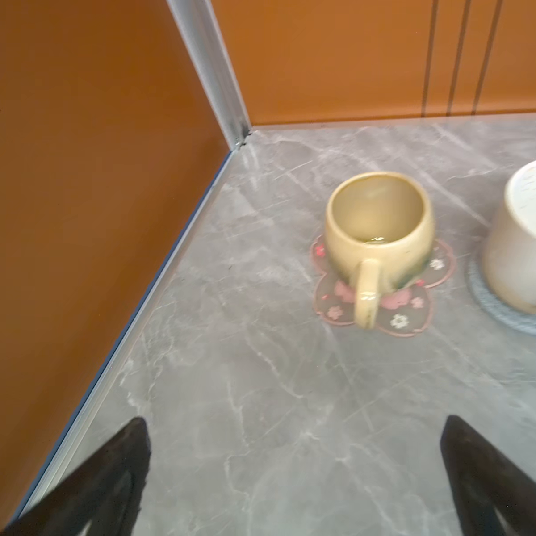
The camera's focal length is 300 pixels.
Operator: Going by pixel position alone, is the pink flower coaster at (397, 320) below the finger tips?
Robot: No.
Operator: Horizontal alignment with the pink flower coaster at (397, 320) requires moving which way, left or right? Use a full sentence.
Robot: With the gripper as reference, the pink flower coaster at (397, 320) sits to the right.
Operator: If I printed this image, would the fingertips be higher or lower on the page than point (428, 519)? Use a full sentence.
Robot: In the image, the fingertips appear higher than point (428, 519).
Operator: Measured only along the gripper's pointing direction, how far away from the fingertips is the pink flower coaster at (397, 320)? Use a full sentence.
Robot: Moving straight along its axis, the tool tip reaches the level of the pink flower coaster at (397, 320) after 17.6 cm.
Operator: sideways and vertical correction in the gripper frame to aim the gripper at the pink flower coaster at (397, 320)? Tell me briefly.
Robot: It's 10.2 cm right and 9.0 cm down.
